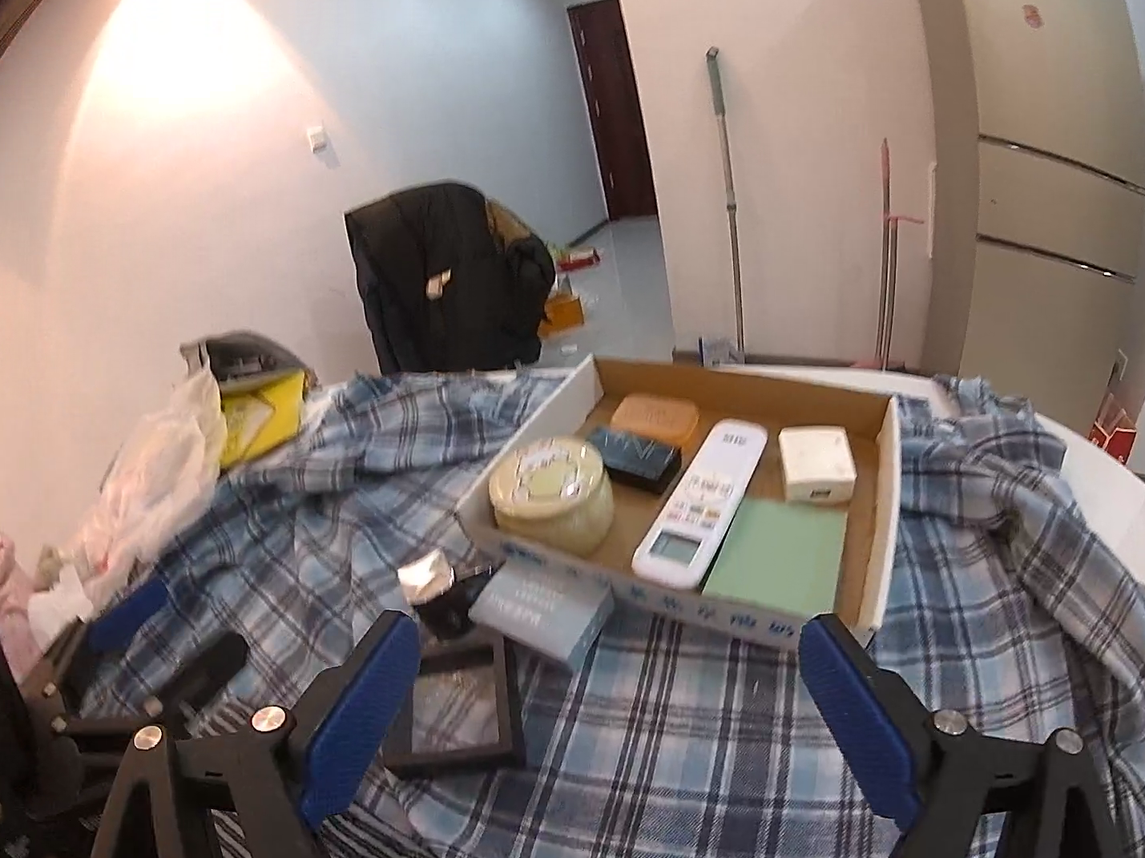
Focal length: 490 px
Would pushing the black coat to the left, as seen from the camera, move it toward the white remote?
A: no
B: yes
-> A
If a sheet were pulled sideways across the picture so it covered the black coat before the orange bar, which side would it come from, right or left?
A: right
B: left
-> B
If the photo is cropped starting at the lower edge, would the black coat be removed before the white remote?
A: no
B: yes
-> A
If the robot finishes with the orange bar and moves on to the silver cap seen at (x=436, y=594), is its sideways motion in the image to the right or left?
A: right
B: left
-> B
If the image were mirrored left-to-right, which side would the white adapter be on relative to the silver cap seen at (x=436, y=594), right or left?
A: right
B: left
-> B
